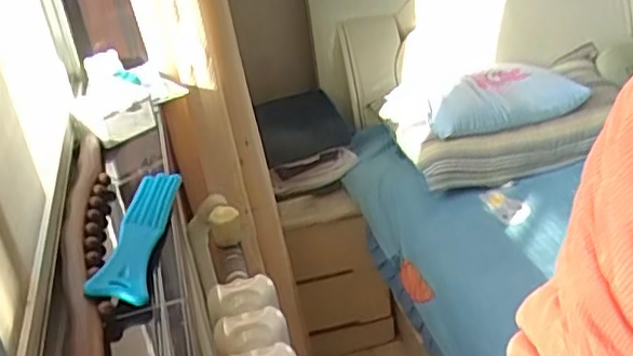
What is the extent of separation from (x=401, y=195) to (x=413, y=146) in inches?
7.14

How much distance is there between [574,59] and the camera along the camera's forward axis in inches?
77.23

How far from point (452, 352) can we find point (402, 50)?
84.8cm

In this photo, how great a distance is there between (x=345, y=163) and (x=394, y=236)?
271 millimetres

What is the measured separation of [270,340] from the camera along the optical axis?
32.72 inches

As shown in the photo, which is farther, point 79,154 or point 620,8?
point 620,8

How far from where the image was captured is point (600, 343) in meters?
0.359

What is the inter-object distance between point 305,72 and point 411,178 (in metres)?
0.653

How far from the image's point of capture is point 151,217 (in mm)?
812

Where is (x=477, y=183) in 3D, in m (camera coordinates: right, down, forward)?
(0.393, 0.014, 1.704)

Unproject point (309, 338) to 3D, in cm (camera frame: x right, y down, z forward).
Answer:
(-2.0, 46.0, 200.8)

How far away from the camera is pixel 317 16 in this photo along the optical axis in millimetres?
1690

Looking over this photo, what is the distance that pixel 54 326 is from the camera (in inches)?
25.10

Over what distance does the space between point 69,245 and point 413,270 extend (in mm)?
953

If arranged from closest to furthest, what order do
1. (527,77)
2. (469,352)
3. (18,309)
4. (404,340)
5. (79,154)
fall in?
(18,309)
(79,154)
(469,352)
(527,77)
(404,340)

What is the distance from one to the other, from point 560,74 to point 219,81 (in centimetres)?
104.6

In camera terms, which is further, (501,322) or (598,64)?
(598,64)

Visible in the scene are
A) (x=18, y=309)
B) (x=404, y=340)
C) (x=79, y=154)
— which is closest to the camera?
(x=18, y=309)

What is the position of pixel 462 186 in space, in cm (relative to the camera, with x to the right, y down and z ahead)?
(35.4, 2.0, 169.5)

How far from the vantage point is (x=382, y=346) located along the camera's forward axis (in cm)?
212.0

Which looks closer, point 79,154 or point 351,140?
point 79,154

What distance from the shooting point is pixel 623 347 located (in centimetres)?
34.9

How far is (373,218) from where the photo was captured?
1680 millimetres
